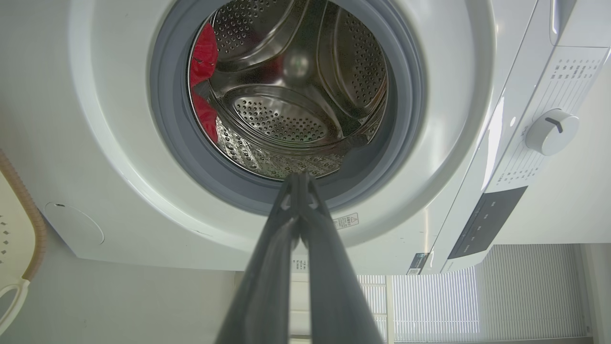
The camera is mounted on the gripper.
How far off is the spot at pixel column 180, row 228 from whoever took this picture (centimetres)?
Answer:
39.6 centimeters
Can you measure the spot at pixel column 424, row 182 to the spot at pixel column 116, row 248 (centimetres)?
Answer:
56.4 centimeters
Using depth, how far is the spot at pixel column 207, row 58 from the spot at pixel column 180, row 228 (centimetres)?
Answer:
32.2 centimeters
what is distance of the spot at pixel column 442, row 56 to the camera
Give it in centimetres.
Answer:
25.7 centimeters
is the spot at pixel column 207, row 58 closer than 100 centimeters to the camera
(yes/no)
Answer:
yes
